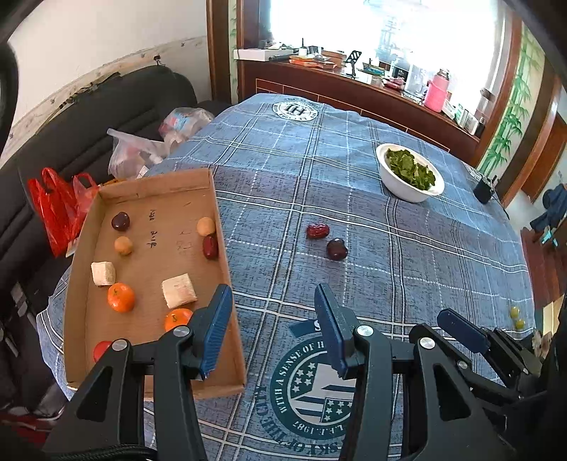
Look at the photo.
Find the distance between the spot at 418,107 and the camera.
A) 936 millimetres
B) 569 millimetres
B)
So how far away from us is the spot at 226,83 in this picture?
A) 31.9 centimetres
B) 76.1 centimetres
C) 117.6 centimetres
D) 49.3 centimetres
C)
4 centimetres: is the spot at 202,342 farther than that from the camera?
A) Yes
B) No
A)
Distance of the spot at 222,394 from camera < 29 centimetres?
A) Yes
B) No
A)
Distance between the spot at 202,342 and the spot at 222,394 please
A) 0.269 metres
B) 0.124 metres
B)
